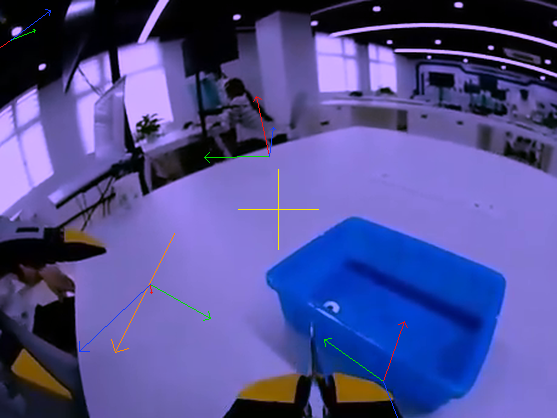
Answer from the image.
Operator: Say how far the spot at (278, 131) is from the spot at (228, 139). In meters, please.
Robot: 0.45
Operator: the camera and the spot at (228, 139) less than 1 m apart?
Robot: no
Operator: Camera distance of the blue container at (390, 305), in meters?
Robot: 0.20
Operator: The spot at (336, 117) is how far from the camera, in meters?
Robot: 3.25
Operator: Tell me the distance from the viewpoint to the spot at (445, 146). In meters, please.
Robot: 0.73
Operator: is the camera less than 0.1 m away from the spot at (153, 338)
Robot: no
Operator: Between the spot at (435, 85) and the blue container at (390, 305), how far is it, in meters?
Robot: 5.53
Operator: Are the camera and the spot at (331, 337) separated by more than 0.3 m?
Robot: no
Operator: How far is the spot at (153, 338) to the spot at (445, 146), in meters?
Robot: 0.93
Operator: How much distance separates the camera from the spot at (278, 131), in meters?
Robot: 2.24
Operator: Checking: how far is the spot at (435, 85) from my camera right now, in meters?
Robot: 4.06
